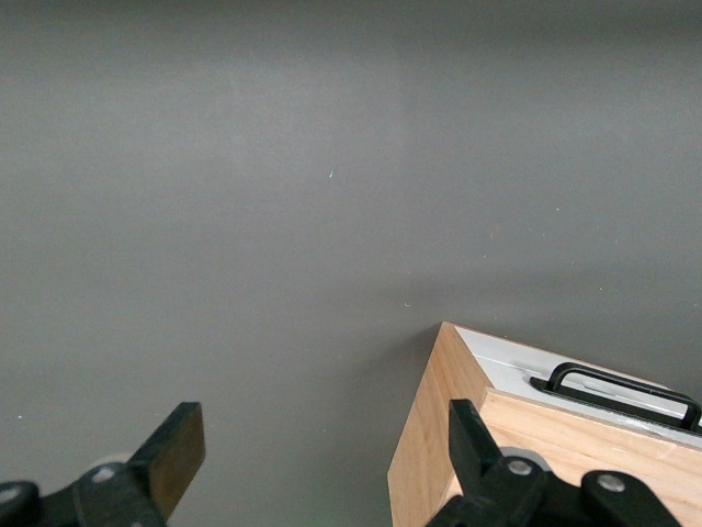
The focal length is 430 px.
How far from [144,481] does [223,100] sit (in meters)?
0.516

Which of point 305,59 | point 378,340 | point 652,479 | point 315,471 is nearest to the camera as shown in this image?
point 652,479

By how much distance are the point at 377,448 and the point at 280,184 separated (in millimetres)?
408

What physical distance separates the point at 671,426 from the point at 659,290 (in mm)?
225

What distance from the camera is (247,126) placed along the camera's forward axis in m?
0.545

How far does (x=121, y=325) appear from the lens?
0.595 m

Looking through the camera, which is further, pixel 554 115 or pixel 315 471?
pixel 315 471

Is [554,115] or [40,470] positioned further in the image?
[40,470]

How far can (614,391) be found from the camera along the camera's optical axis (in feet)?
1.484

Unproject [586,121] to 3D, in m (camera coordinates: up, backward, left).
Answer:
(0.190, -0.544, -0.299)

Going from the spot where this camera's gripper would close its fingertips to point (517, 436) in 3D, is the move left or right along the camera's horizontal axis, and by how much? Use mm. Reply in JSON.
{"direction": "right", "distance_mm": 163}

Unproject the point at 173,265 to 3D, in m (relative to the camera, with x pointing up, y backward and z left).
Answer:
(0.004, -0.579, 0.247)

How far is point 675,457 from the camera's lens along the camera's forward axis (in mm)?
401

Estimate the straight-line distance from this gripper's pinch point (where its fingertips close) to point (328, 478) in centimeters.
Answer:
54.4

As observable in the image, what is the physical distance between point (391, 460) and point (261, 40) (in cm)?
60.8

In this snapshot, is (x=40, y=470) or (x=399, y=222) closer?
(x=399, y=222)

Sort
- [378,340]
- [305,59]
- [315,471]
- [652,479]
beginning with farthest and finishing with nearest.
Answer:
[315,471]
[378,340]
[305,59]
[652,479]

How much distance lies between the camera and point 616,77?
534 mm

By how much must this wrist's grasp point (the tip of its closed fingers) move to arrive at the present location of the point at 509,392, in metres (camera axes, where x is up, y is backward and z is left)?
(-0.056, -0.238, -0.158)

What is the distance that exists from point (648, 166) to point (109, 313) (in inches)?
29.90

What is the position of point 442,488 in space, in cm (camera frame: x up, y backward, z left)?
(-22.1, -42.5, -8.9)

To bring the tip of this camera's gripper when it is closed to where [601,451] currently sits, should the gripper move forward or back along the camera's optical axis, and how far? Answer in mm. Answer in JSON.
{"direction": "forward", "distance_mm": 236}

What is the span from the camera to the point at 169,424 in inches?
5.25

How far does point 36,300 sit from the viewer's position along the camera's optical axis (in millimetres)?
588

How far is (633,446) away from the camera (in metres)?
0.399

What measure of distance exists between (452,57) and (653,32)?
250 mm

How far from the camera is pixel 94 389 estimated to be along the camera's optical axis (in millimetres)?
614
